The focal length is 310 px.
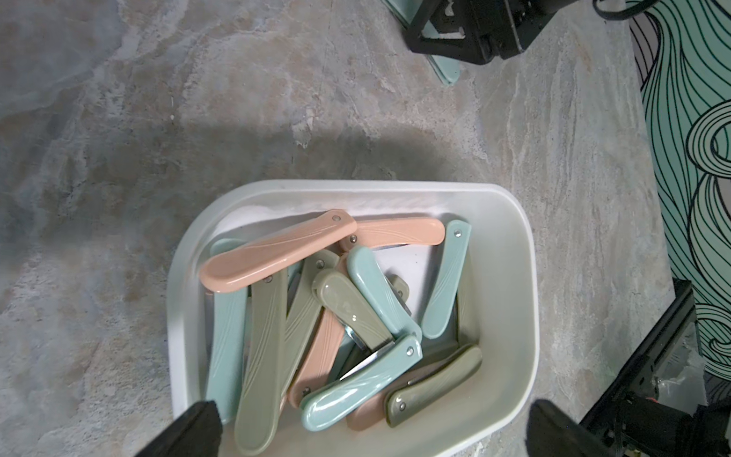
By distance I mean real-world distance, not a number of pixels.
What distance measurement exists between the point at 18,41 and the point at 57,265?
10.5 cm

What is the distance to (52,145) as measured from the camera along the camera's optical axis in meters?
0.16

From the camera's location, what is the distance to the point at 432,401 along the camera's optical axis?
233mm

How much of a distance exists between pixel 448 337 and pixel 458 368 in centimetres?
3.3

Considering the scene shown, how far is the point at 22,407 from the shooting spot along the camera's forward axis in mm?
153

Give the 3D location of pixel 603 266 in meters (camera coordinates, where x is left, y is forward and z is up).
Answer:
(-0.324, 0.421, -0.049)

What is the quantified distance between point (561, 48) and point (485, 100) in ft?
0.54

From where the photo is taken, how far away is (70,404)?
161 mm

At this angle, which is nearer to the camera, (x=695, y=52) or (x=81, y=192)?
(x=81, y=192)

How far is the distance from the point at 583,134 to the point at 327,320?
1.324 feet

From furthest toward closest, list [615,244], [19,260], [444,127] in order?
[615,244] → [444,127] → [19,260]

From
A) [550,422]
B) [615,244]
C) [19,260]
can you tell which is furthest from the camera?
[615,244]

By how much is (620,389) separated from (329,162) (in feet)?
1.60

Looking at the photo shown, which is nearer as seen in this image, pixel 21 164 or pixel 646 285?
pixel 21 164

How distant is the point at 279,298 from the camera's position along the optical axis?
0.626ft

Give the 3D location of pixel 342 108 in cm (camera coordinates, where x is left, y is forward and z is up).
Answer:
(1.8, 24.3, 8.5)

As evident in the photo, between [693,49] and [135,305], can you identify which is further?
[693,49]

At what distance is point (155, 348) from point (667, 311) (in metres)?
0.72

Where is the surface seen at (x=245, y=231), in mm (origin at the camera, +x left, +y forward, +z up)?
(77, 204, -2)

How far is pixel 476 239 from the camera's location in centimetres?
27.8

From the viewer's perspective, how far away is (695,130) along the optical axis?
50.6 centimetres

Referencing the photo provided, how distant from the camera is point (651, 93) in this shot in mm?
534

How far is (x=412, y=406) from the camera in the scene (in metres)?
0.22
